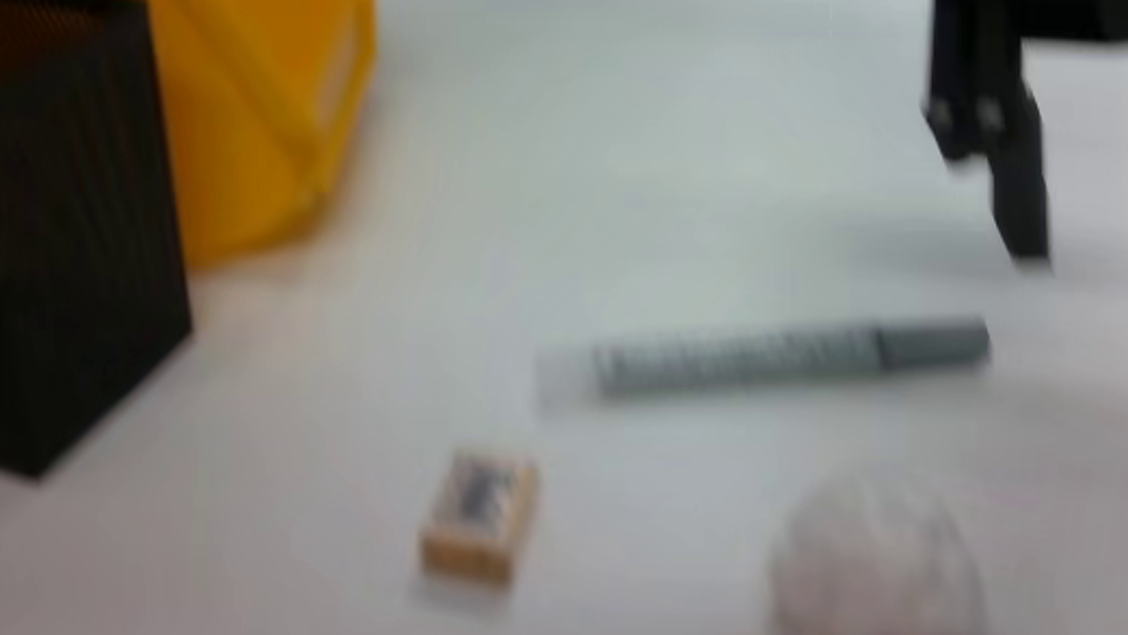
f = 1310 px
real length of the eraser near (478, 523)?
3.3cm
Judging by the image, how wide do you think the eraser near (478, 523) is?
2.2cm
